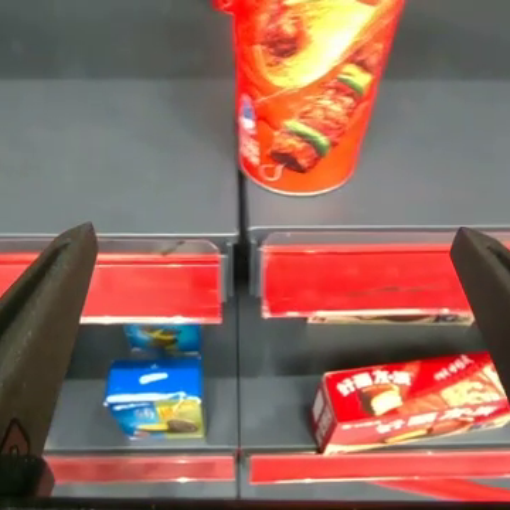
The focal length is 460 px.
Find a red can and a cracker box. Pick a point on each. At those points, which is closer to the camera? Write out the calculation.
Red can: at (310, 43), depth ≈ 19.4 cm
Cracker box: at (386, 404), depth ≈ 49.8 cm
Comparison: 19.4 < 49.8
Closer to the camera: red can
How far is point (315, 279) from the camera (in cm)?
24.8
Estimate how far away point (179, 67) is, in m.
0.323
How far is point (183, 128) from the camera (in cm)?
28.5
